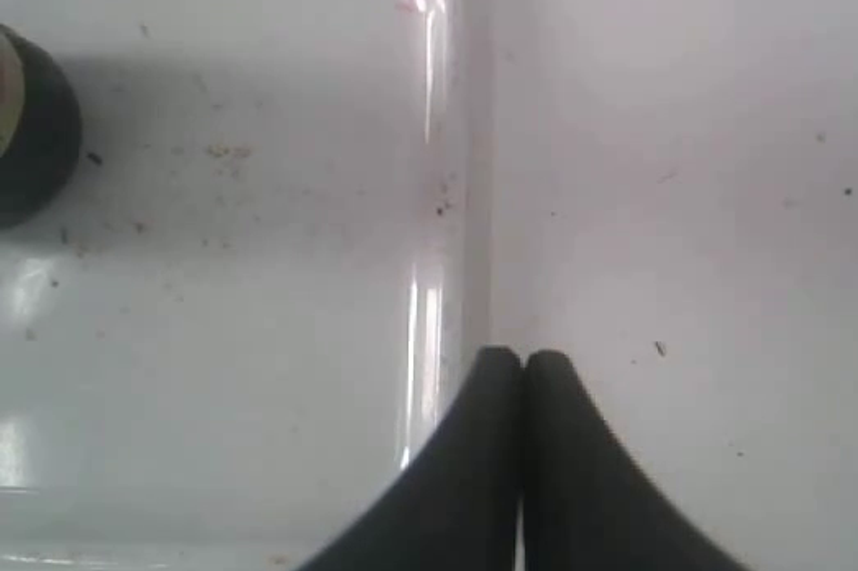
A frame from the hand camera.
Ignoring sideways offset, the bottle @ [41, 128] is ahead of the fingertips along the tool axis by 12.6 centimetres.
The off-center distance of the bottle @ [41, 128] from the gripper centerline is 13.5 centimetres left.
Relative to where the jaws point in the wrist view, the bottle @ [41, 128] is 1.0 centimetres up.
